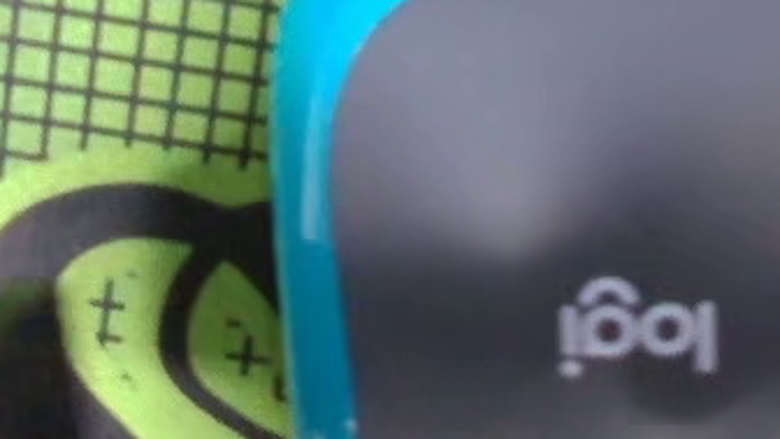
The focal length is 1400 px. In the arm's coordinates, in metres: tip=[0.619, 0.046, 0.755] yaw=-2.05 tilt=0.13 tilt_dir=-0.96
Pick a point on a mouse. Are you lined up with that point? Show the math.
Mouse: pixel (611, 226)
Spot straight below the gripper: (569, 368)
Gap right in the image: about 0.001 m
Gap up in the image: about 0.023 m
Image right, in the arm's axes = (cos(yaw), sin(yaw)) = (cos(-2.05), sin(-2.05)) = (-0.461, -0.887)
Image up, in the arm's axes = (-sin(yaw), cos(yaw)) = (0.887, -0.461)
Move = gap right * image right + gap up * image up = 0.001 * (-0.461, -0.887) + 0.023 * (0.887, -0.461) = (0.020, -0.011) m
Target = tip + move = (0.619, 0.046) + (0.020, -0.011) = (0.639, 0.035) m
Distance to move = sqrt(0.020^2 + (-0.011)^2) = 0.023 m
Lined up (within 0.02 m)? 0.023 >= 0.02, so no
